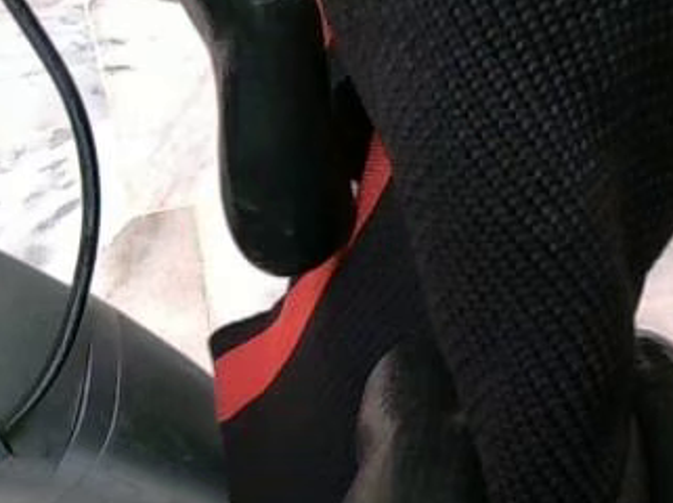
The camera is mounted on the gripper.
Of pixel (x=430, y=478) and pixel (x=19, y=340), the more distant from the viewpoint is pixel (x=19, y=340).
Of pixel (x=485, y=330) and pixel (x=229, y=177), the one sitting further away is pixel (x=229, y=177).
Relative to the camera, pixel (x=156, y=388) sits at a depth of 11.2 inches.
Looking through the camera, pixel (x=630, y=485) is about 2.3 inches away.
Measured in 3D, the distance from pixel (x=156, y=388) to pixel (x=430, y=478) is 9.3 inches.
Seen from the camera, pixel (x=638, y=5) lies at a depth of 2.3 inches.
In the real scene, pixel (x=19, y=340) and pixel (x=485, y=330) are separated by 8.6 inches, point to point.
